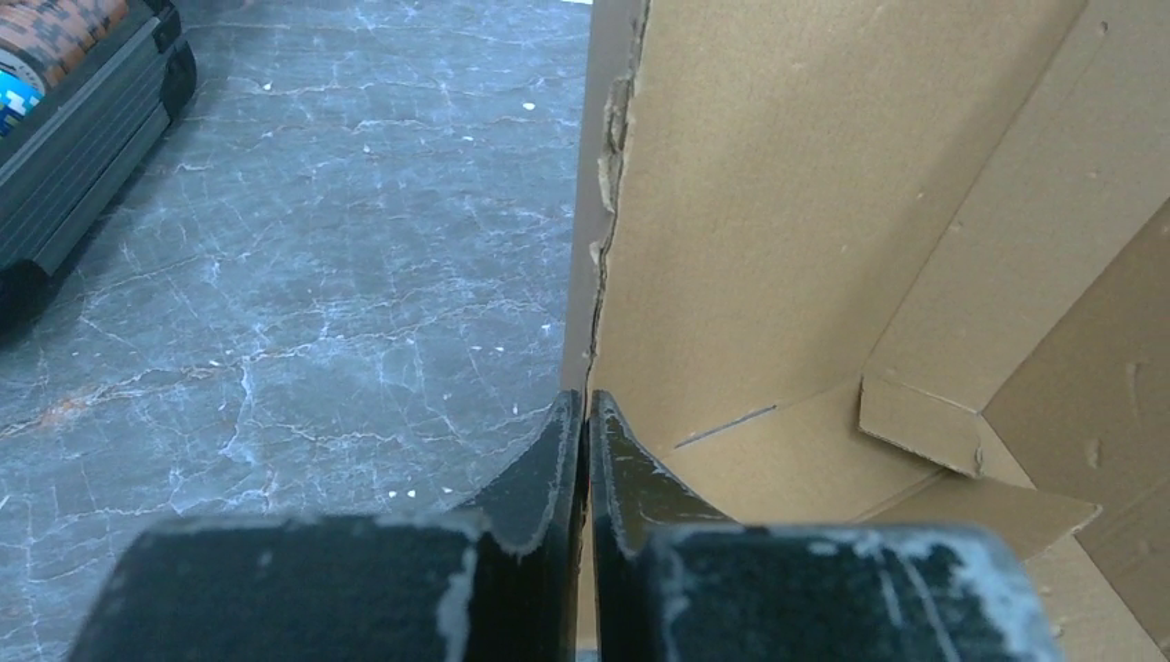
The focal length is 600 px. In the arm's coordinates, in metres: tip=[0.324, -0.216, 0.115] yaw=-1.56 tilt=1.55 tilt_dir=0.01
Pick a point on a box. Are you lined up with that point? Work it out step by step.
Box: at (867, 330)
Going straight down, the gripper lands at: (535, 545)
Gap right in the image ~ 0.140 m
Gap up in the image ~ 0.088 m
Image right, in the arm's axes = (cos(yaw), sin(yaw)) = (cos(-1.56), sin(-1.56)) = (0.011, -1.000)
Image up, in the arm's axes = (-sin(yaw), cos(yaw)) = (1.000, 0.011)
Move = gap right * image right + gap up * image up = 0.140 * (0.011, -1.000) + 0.088 * (1.000, 0.011) = (0.090, -0.139) m
New position = tip + move = (0.324, -0.216) + (0.090, -0.139) = (0.414, -0.355) m
Length of the move = sqrt(0.090**2 + (-0.139)**2) = 0.166 m
Lined up (within 0.02 m)? 0.166 >= 0.02, so no
